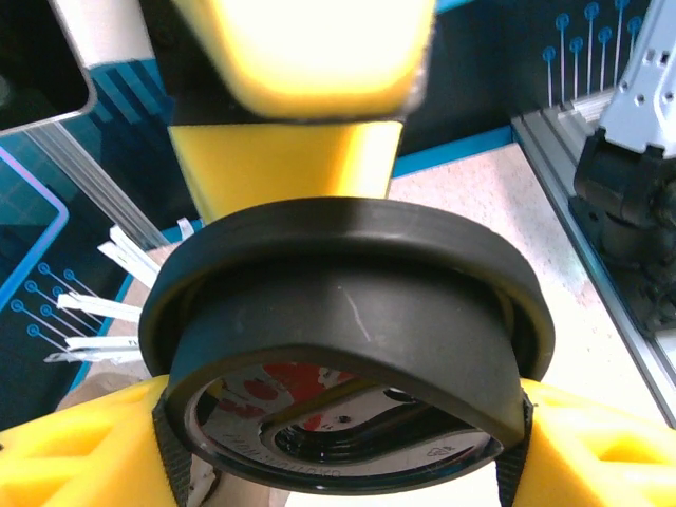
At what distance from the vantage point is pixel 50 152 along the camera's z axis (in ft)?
2.284

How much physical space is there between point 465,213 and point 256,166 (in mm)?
510

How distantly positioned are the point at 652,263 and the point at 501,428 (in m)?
0.433

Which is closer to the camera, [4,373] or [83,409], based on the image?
[83,409]

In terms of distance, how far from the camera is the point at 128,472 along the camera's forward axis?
0.065 meters

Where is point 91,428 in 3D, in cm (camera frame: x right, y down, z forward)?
(-4.2, 3.0, 7.0)

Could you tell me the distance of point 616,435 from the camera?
0.227 ft

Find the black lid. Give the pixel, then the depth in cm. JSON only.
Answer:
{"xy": [349, 317], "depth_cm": 5.9}

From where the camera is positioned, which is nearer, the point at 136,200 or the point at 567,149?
the point at 567,149

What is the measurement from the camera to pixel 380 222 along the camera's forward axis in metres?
0.064

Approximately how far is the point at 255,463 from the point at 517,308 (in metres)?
0.071

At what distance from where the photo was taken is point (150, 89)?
0.650 meters

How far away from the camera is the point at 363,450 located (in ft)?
0.310

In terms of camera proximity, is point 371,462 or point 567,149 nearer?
point 371,462

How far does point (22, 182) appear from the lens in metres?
0.646

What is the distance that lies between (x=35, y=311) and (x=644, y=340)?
0.782 meters

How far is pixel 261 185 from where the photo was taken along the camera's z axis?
0.090 meters

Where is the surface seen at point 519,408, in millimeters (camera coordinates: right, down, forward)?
(32, 28, 73)
